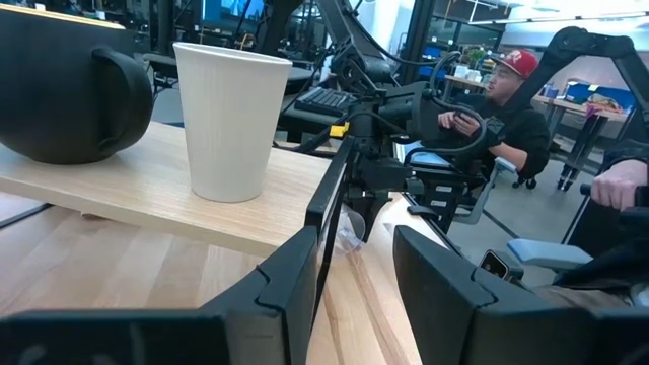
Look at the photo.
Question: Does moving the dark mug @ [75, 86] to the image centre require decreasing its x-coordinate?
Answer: No.

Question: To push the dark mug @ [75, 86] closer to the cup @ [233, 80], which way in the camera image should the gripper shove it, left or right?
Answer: Right.

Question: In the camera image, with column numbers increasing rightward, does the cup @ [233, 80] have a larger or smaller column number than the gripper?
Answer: Smaller.

